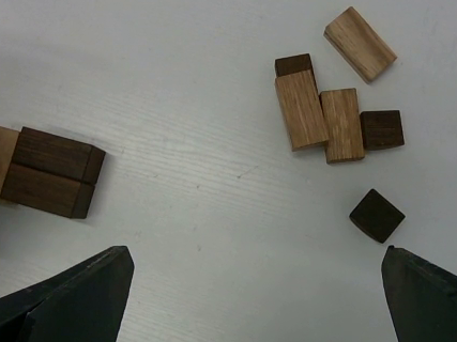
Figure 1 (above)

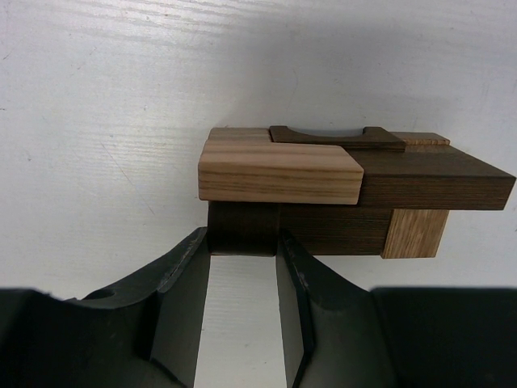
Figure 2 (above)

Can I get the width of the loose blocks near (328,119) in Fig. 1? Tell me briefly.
Best guess: 2.7 cm.

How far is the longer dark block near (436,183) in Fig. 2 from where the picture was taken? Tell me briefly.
Maybe 11.6 cm.

